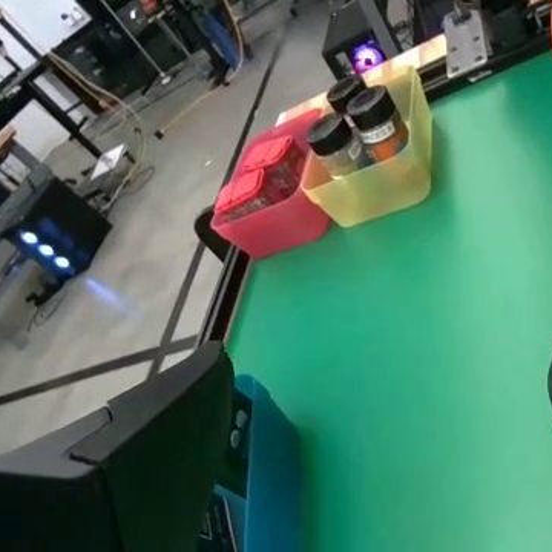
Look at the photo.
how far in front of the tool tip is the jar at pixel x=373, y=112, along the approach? 40.1 cm.
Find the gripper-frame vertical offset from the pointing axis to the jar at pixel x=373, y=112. Up by 4.5 cm.
